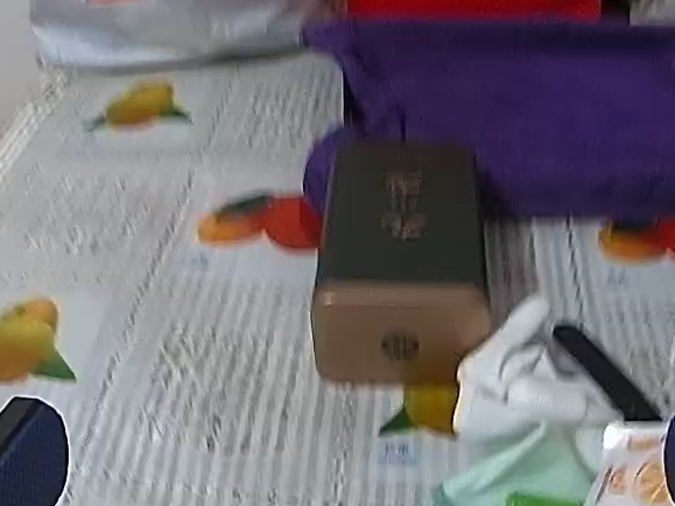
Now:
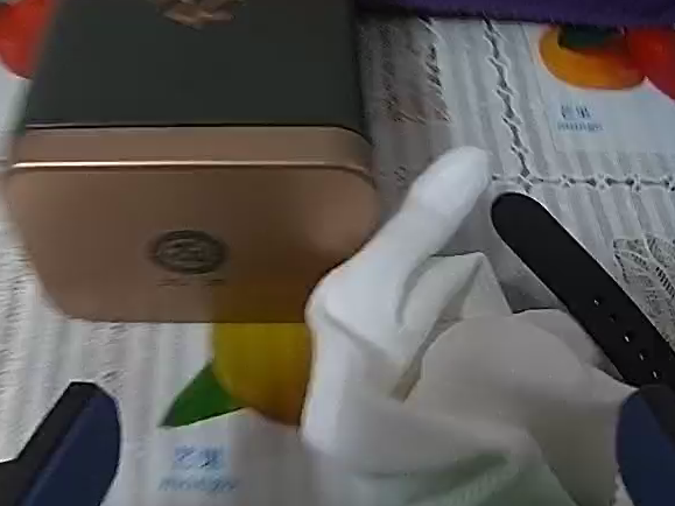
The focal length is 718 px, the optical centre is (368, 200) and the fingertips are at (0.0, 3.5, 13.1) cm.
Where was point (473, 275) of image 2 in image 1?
[539, 356]
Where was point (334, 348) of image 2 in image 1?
[468, 388]
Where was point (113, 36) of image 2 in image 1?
[360, 241]
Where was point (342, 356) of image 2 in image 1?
[471, 392]
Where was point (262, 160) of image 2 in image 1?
[436, 301]
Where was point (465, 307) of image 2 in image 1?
[534, 371]
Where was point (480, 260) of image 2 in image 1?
[542, 349]
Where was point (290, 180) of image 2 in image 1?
[450, 311]
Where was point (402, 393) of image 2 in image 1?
[499, 408]
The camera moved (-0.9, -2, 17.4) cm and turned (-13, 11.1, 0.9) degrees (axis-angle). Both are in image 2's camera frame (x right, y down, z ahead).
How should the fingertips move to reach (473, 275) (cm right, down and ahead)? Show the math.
Same point in image 1: (539, 356)
Lens distortion: too large to triangulate
Depth ≈ 15.9 cm
Right of the camera = (x − centre x) × depth ÷ focal length = (473 − 368) × 15.9 ÷ 718 = 2.3 cm
Down from the camera = (y − centre y) × depth ÷ focal length = (275 − 200) × 15.9 ÷ 718 = 1.7 cm
Offset = (right, down, depth) − fingertips = (2.3, 1.7, 15.9) − (0.0, 3.5, 13.1) = (2.3, -1.8, 2.8) cm
Would the fingertips close on that exact spot? no
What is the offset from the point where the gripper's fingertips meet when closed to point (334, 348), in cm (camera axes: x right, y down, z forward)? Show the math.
Same point in image 1: (468, 388)
Lens distortion: small
Without the rotation = (468, 388) rotated by (13, -11.1, -0.9) degrees = (328, 219)
Shift in y = 219 − 348 = -129 px
Pixels from centre = 219 − 200 = 19 px
Depth = (focal length × move down − pixels from centre × move ahead) ÷ shift = (718 × (-2) − 19 × 17.4) ÷ (-129) = (-1436 − 330.6) ÷ (-129) = -1766.6 ÷ (-129) = 13.7 cm
Right of the camera = (x − centre x) × depth ÷ focal length = (334 − 368) × 13.7 ÷ 718 = -0.6 cm
Down from the camera = (y − centre y) × depth ÷ focal length = (348 − 200) × 13.7 ÷ 718 = 2.8 cm
Offset = (right, down, depth) − fingertips = (-0.6, 2.8, 13.7) − (0.0, 3.5, 13.1) = (-0.6, -0.7, 0.6) cm
Would the fingertips close on that exact spot? maybe
